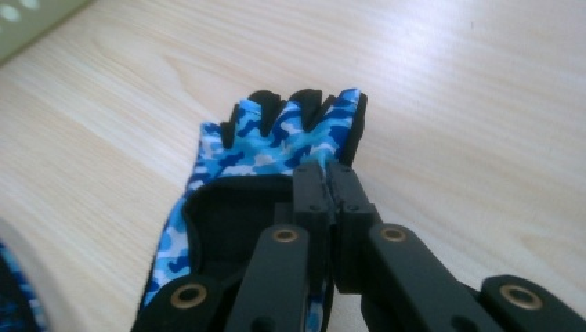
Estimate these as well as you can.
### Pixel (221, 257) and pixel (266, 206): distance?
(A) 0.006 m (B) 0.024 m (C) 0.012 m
B

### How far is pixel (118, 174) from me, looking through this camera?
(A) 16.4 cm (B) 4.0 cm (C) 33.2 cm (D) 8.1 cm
A

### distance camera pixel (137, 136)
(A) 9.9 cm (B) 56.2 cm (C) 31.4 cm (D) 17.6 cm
D

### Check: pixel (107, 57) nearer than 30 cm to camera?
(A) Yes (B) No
A

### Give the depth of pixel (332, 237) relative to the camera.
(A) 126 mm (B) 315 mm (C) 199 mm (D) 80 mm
D

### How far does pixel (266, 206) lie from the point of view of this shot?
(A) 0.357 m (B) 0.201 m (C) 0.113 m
C

